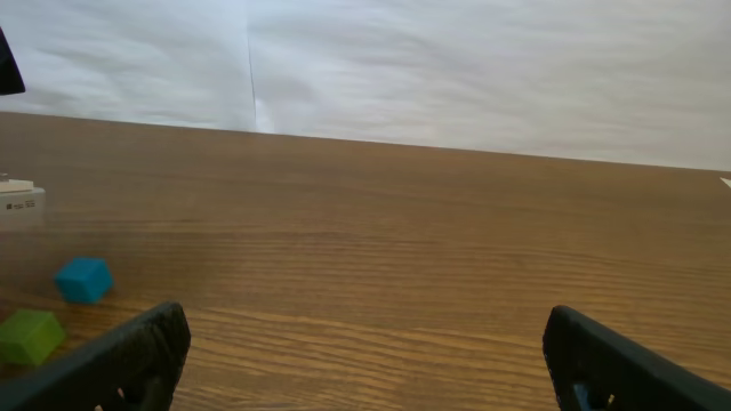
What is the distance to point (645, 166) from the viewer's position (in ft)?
2.004

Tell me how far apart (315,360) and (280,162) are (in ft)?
1.119

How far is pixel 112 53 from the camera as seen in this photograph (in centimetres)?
59.8

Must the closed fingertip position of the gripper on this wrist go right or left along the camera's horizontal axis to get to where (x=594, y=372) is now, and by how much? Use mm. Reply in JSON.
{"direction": "right", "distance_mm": 48}

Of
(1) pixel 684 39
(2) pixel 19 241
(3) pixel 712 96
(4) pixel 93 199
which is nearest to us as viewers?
(2) pixel 19 241

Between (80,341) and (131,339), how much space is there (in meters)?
0.273

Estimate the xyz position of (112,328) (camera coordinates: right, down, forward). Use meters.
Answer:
(-0.200, 0.095, 0.295)

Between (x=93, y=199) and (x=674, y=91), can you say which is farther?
(x=674, y=91)

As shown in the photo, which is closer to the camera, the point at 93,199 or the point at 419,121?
the point at 93,199

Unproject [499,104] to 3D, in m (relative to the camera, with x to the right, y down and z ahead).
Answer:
(0.213, -0.164, 0.583)

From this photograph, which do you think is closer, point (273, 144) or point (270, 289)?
point (270, 289)

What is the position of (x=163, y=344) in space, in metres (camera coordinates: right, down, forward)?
(-0.047, 0.032, 0.088)

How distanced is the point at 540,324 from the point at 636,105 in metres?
0.440

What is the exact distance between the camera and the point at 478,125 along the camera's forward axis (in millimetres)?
606

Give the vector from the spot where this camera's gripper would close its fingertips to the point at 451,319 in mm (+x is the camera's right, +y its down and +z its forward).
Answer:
(75, 63, 219)

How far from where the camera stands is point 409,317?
0.317 meters

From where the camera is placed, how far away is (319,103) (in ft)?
2.008

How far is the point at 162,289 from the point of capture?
0.332 meters

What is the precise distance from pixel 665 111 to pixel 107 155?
83.5cm

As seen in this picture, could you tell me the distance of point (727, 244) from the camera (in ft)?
1.419

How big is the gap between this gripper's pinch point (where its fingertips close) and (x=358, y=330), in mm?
216

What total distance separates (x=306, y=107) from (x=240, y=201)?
0.230 meters

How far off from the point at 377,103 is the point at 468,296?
0.369 metres

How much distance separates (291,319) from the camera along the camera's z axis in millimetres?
310

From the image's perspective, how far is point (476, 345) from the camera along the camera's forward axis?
29.7 cm

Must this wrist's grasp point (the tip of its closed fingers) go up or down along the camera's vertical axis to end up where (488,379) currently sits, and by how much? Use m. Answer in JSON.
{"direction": "down", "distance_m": 0.094}

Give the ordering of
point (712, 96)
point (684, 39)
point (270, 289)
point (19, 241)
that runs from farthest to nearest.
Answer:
point (712, 96), point (684, 39), point (19, 241), point (270, 289)
